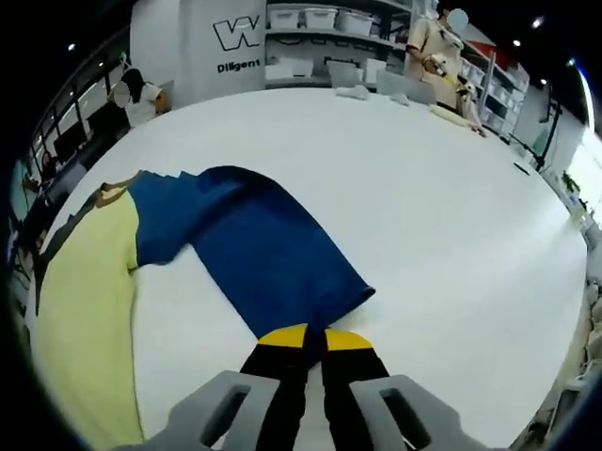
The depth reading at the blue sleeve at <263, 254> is 15.2 centimeters.
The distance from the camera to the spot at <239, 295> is 13.3 centimeters.
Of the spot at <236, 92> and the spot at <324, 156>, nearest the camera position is the spot at <324, 156>.
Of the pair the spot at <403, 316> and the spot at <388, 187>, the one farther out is the spot at <388, 187>.
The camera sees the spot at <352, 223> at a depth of 18.9 centimeters.
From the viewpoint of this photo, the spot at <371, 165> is 26.3 centimeters away.
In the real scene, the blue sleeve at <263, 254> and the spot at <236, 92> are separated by 257.6 centimeters, point to point.
